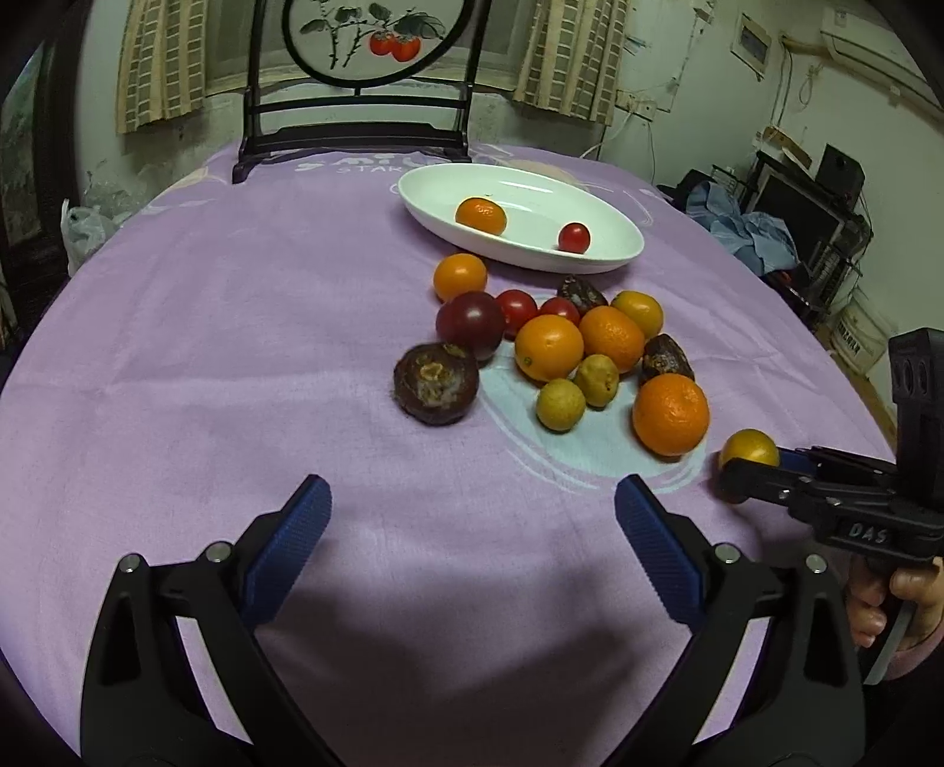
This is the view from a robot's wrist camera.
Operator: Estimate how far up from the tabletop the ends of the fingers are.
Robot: 2.5 cm.
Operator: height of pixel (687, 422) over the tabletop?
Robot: 2.8 cm.
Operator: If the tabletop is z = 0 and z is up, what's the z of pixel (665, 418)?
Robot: 2.5 cm.
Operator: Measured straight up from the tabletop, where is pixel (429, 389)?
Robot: 1.6 cm.
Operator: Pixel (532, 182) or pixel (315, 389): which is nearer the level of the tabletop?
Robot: Pixel (315, 389).
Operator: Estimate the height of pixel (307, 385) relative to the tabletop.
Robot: 0.0 cm.
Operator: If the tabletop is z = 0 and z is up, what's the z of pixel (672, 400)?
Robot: 3.1 cm.
